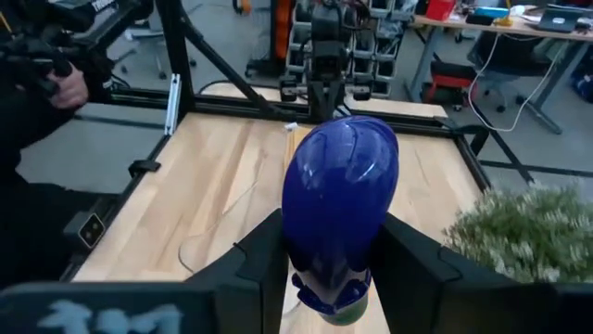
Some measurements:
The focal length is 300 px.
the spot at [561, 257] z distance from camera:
31 centimeters
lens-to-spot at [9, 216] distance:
71 centimeters
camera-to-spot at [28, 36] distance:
59 centimeters
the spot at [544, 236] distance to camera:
32 centimeters
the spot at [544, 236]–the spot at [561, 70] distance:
303 centimeters
